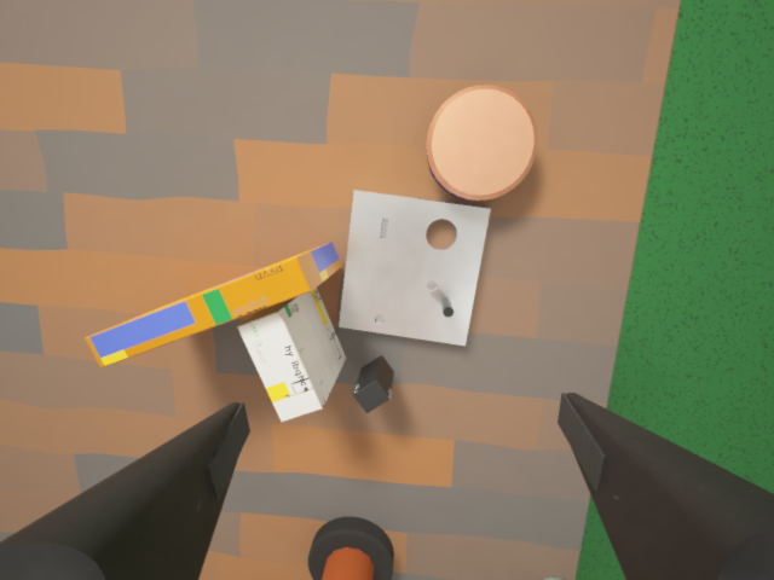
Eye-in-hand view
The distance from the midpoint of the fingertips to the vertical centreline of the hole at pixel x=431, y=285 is 25 mm.
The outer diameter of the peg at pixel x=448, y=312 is 9 mm.
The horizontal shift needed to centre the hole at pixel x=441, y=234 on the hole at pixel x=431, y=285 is 46 mm.
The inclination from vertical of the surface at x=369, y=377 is 1 degree.
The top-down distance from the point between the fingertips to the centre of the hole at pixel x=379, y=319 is 58 mm.
